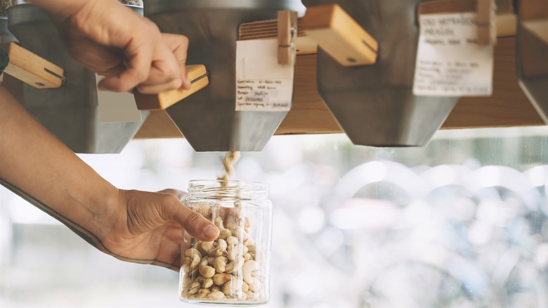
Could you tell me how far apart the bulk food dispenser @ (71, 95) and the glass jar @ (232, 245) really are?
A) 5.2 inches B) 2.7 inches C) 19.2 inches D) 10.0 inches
D) 10.0 inches
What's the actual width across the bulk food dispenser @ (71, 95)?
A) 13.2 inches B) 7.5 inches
B) 7.5 inches
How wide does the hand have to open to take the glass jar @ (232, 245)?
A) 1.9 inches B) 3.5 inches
B) 3.5 inches
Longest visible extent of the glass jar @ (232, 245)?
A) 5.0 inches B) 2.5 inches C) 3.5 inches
A) 5.0 inches
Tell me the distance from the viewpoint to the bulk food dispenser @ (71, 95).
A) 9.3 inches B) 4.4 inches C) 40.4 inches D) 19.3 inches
C) 40.4 inches
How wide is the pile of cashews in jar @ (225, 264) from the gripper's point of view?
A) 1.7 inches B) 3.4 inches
B) 3.4 inches
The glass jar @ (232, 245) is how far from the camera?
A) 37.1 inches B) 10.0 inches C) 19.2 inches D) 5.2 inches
A) 37.1 inches
